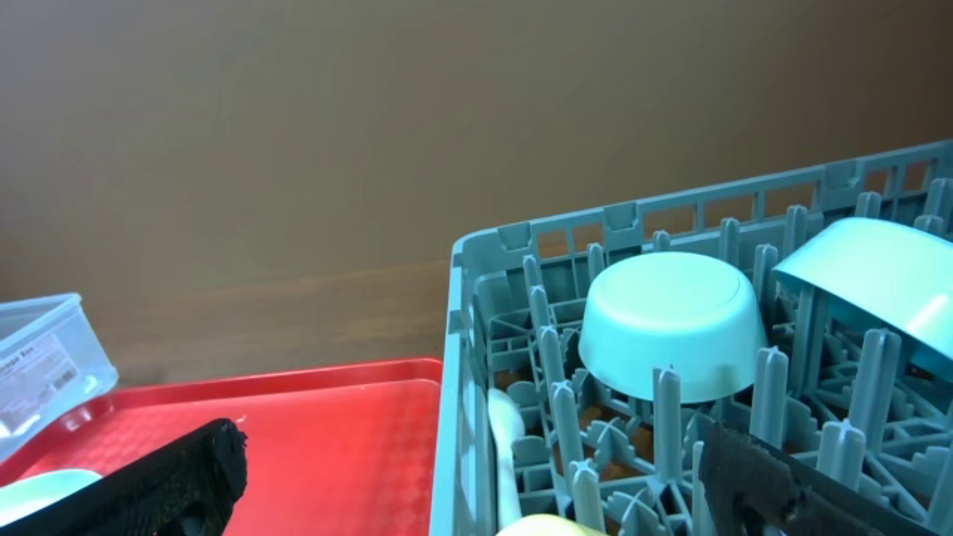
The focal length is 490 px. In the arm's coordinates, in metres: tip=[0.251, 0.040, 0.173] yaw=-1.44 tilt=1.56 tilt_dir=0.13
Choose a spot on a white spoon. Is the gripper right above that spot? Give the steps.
White spoon: at (508, 426)
Going straight down, the gripper lands: below the image
Offset right in the image ≈ -0.008 m
Offset up in the image ≈ 0.158 m
Image right, in the arm's axes = (cos(yaw), sin(yaw)) = (cos(-1.44), sin(-1.44)) = (0.130, -0.991)
Image up, in the arm's axes = (-sin(yaw), cos(yaw)) = (0.991, 0.130)
Move = offset right × image right + offset up × image up = -0.008 × (0.130, -0.991) + 0.158 × (0.991, 0.130) = (0.156, 0.028) m
New position = tip + move = (0.251, 0.040) + (0.156, 0.028) = (0.407, 0.068) m
Length of the move = √(0.156² + 0.028²) = 0.158 m
Lined up (within 0.02 m)? 0.158 ≥ 0.02, so no
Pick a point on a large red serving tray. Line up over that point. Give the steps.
Large red serving tray: at (338, 422)
Going straight down, the gripper lands: below the image
Offset right in the image ≈ -0.151 m
Offset up in the image ≈ 0.230 m
Image right, in the arm's axes = (cos(yaw), sin(yaw)) = (cos(-1.44), sin(-1.44)) = (0.130, -0.991)
Image up, in the arm's axes = (-sin(yaw), cos(yaw)) = (0.991, 0.130)
Move = offset right × image right + offset up × image up = -0.151 × (0.130, -0.991) + 0.230 × (0.991, 0.130) = (0.208, 0.180) m
New position = tip + move = (0.251, 0.040) + (0.208, 0.180) = (0.459, 0.220) m
Length of the move = √(0.208² + 0.180²) = 0.275 m
Lined up before moving (within 0.02 m)? 0.275 ≥ 0.02, so no
